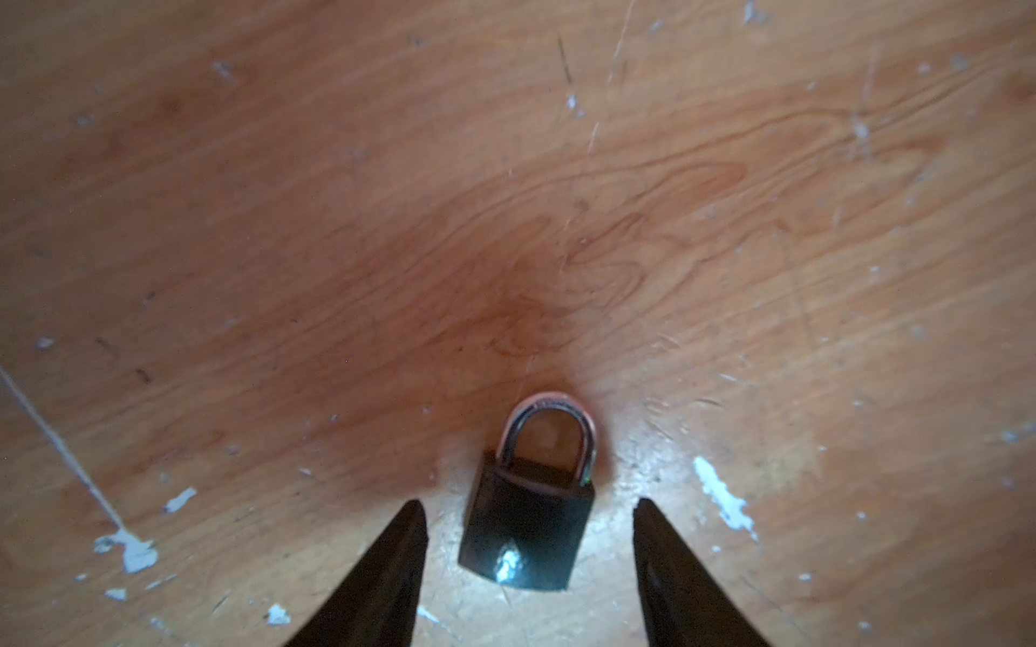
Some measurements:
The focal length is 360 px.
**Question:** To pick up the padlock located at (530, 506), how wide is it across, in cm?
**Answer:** 3.1cm.

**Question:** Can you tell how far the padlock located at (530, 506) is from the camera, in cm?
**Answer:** 9.6cm.

